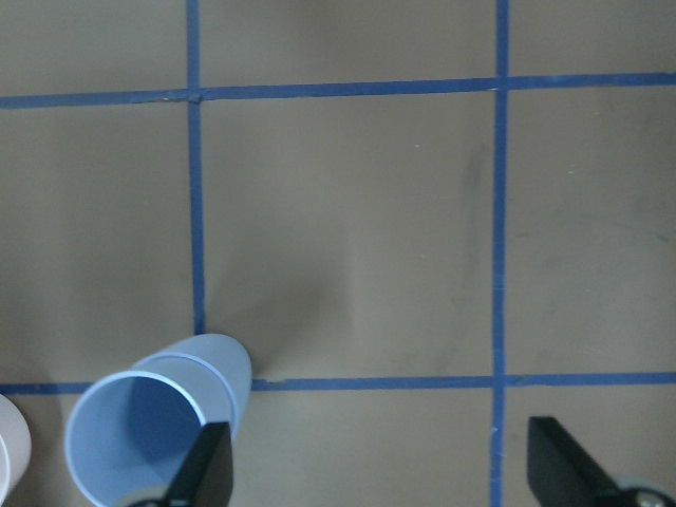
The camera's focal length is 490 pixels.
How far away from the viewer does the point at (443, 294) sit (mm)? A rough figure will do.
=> 398 mm
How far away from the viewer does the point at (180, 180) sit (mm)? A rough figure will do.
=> 397 mm
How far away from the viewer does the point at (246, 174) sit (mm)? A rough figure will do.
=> 395 mm
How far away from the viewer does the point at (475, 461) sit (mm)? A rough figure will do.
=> 408 mm
